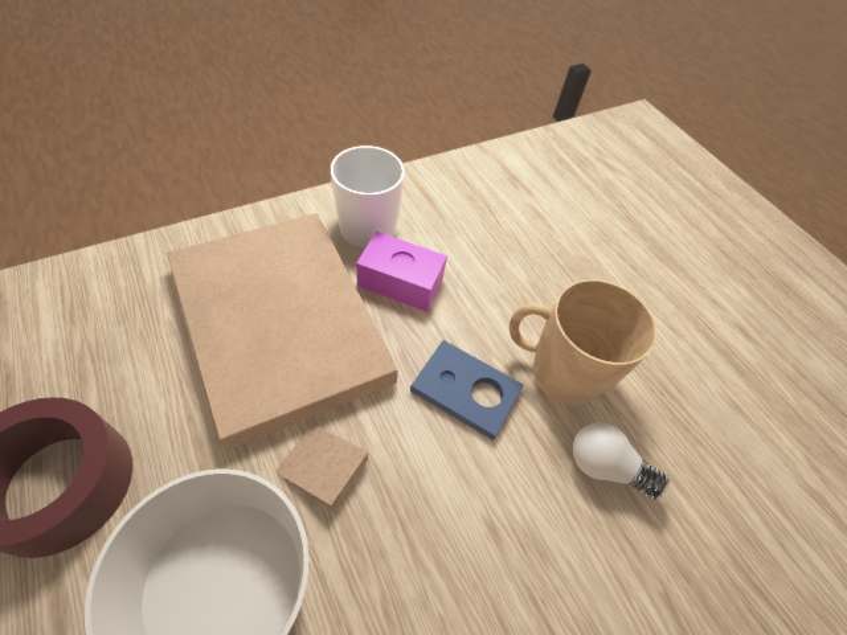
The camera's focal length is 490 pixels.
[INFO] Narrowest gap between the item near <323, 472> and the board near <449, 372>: 3 in
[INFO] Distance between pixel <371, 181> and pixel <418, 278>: 6 in
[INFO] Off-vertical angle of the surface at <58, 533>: 0°
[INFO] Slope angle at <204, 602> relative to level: 0°
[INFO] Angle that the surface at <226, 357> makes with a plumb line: 90°
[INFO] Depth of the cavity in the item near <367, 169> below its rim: 3 in
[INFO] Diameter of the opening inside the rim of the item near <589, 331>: 3 in
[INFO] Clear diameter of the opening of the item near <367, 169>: 3 in
